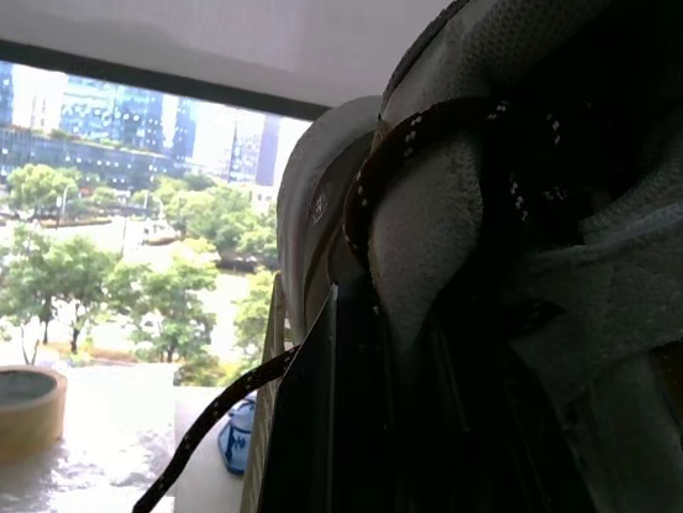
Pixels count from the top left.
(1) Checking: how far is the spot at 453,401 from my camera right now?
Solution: The camera is 0.061 m from the spot at 453,401.
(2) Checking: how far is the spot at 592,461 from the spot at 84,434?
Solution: Roughly 0.552 m in a straight line.
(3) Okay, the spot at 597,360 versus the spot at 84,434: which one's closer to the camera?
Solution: Pretty sure it's the spot at 597,360.
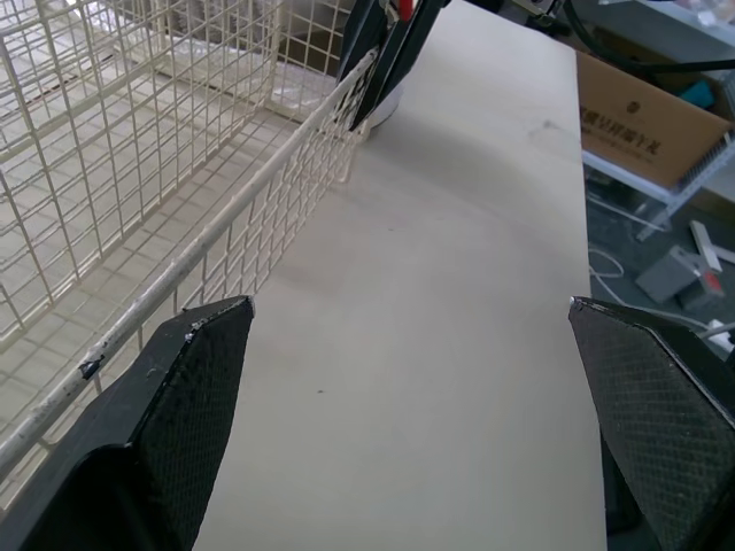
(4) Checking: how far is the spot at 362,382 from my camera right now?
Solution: The camera is 0.219 m from the spot at 362,382.
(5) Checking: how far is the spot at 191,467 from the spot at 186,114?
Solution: Roughly 0.288 m in a straight line.
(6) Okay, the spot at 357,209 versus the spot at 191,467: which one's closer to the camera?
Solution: Pretty sure it's the spot at 191,467.
